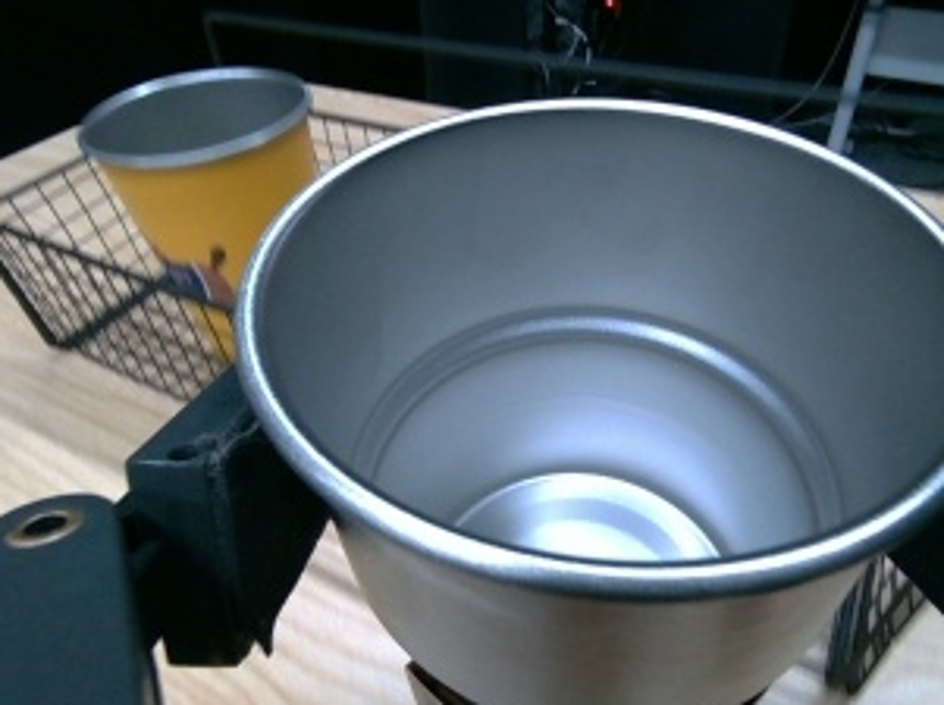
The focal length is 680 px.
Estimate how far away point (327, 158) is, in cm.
47.8
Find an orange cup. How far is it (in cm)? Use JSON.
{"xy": [202, 186], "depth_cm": 23.8}
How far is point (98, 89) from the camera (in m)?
0.99
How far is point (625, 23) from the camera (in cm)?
177.4
